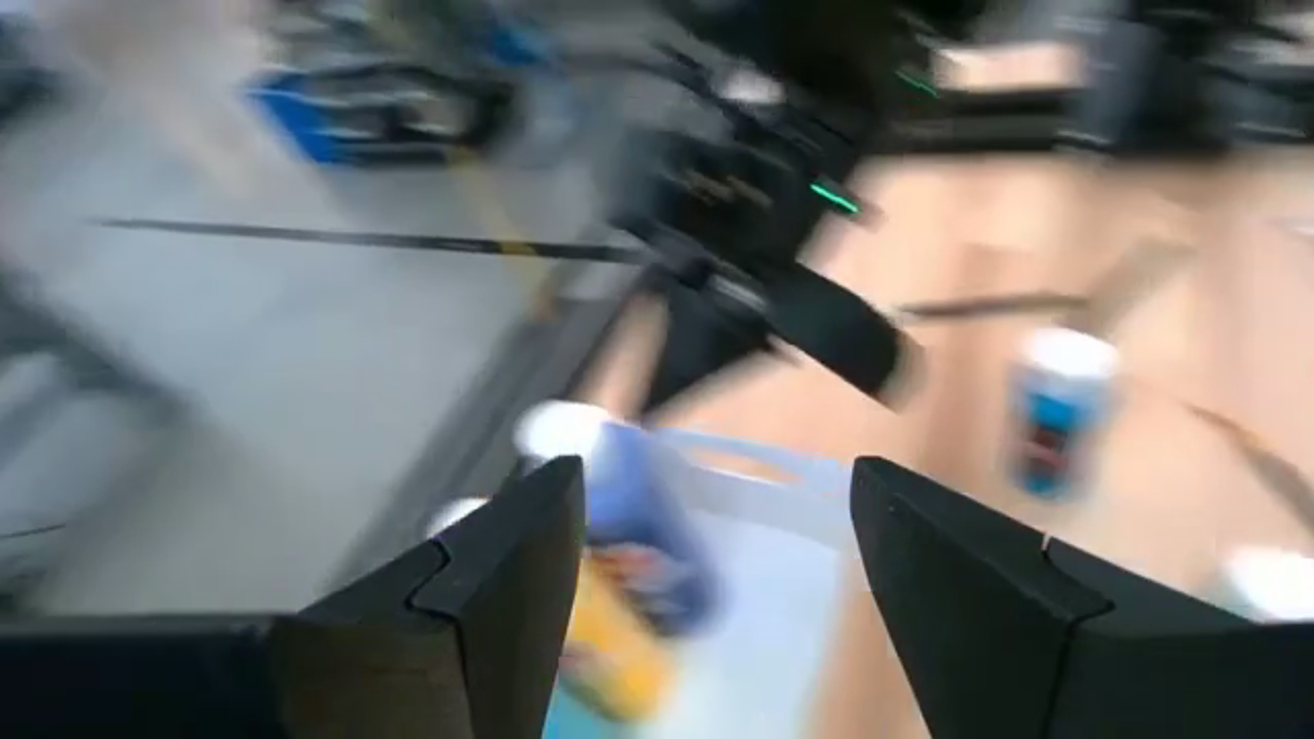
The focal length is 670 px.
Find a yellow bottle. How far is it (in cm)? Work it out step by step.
Pixel: (612, 655)
Edges: (565, 681), (638, 618)
Apparent size = √((638 − 565)² + (681 − 618)²) = 96 px
Physical size ≈ 4.3 cm
Depth = focal length × physical size ÷ apparent size = 670 × 4.3 ÷ 96 = 30.0 cm
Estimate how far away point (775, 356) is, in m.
0.30
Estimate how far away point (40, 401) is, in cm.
224.0
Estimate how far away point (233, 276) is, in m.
2.87
